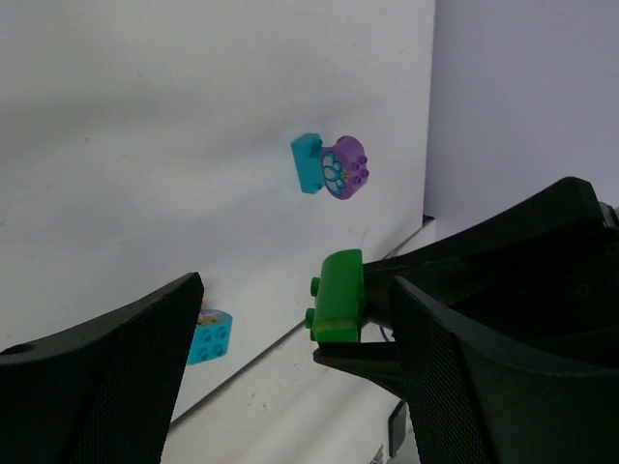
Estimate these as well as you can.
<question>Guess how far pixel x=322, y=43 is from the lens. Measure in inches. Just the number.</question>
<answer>16.9</answer>
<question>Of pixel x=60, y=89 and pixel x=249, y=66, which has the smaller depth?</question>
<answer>pixel x=60, y=89</answer>
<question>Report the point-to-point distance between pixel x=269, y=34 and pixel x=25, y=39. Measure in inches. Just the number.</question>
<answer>8.3</answer>
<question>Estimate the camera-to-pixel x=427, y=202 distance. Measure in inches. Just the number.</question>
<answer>32.3</answer>
